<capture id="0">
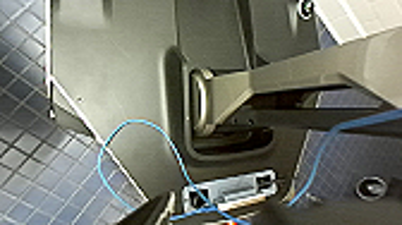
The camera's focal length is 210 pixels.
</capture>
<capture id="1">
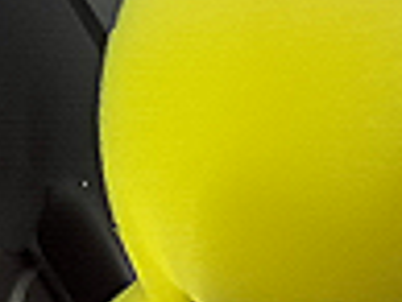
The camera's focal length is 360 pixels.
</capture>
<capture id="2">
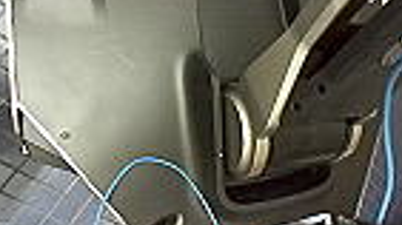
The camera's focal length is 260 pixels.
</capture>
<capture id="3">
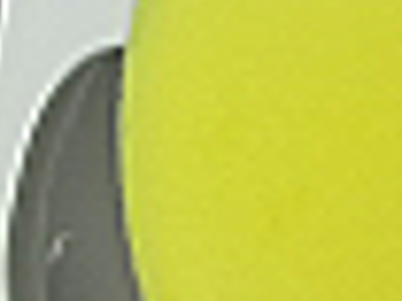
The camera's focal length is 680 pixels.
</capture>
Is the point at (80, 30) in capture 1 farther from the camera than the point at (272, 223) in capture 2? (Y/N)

N.

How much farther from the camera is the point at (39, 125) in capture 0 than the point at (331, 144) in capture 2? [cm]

27.7

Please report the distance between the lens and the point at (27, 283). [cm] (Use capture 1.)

28.0

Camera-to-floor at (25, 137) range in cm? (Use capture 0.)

58.1

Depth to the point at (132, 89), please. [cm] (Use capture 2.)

32.4

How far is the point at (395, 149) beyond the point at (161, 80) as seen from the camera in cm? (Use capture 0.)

88.3

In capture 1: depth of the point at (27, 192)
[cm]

35.4

